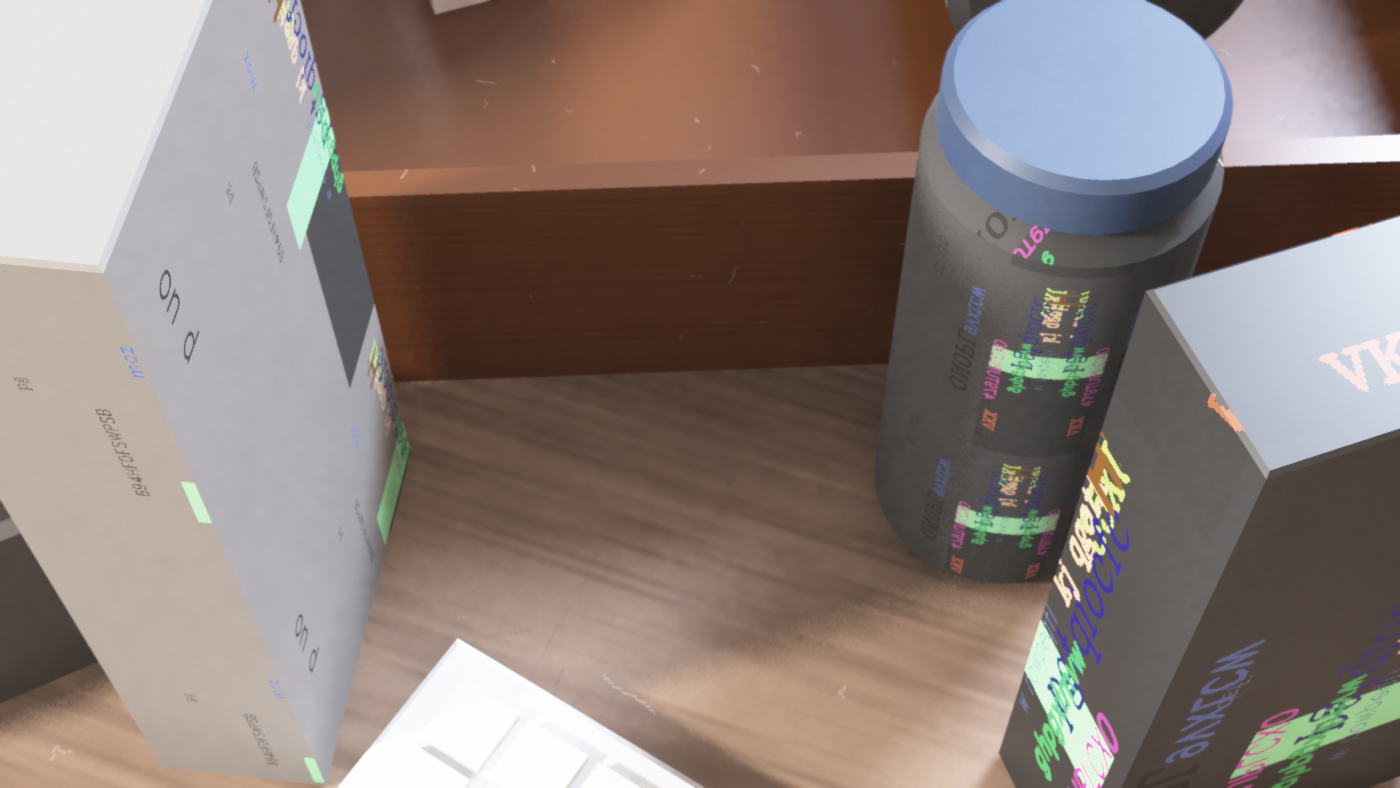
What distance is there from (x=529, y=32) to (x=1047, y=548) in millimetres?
238

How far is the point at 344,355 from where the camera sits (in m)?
0.40

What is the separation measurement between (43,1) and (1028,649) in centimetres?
26.8

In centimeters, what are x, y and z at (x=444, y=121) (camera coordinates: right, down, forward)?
(-7.6, -8.1, 53.7)

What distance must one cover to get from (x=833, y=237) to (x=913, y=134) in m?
0.10

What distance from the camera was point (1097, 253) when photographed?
342 millimetres

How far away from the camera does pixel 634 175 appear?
42.8 centimetres

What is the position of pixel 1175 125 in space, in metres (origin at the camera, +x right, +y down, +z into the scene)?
(0.089, -0.050, 0.337)

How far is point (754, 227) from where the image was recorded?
0.44 metres

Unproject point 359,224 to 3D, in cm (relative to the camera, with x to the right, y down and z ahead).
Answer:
(-8.2, -4.1, 43.3)

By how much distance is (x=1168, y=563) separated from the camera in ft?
0.99

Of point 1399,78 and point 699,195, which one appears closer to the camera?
point 699,195

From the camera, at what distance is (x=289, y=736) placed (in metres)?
0.40

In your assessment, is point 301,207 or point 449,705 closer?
point 301,207

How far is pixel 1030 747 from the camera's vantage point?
399 mm

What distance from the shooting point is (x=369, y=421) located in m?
0.43

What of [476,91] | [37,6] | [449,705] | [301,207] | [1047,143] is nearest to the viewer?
[37,6]

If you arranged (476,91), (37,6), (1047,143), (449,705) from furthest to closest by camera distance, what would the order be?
(476,91), (449,705), (1047,143), (37,6)

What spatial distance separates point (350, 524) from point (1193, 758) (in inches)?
7.61

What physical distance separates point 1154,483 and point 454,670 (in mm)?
188

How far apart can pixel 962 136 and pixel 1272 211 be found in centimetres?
13.9

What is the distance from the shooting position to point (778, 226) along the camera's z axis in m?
0.44
